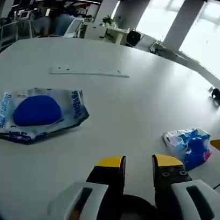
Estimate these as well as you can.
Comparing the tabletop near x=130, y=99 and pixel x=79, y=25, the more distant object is pixel x=79, y=25.
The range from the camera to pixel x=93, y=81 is 34.2 cm.
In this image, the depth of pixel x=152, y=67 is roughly 61.7 cm.
